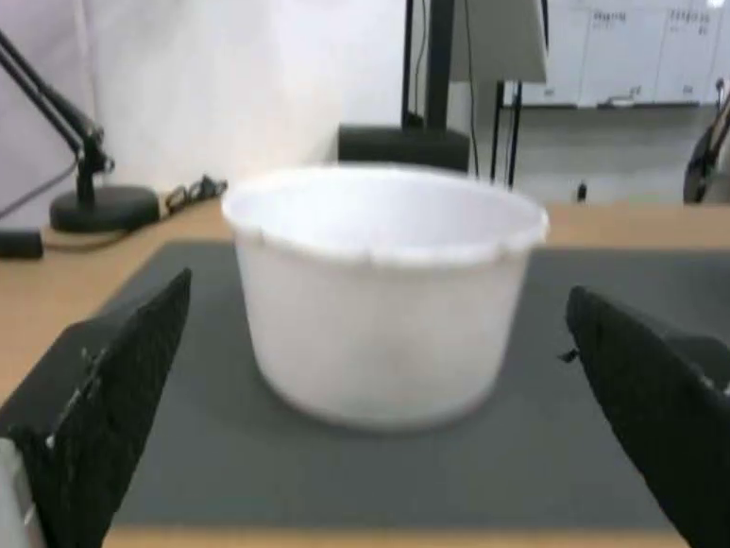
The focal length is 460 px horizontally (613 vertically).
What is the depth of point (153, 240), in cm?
62.8
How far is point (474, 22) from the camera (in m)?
1.84
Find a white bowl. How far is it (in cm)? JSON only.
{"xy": [383, 294], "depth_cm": 26.1}
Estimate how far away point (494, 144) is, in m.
2.75
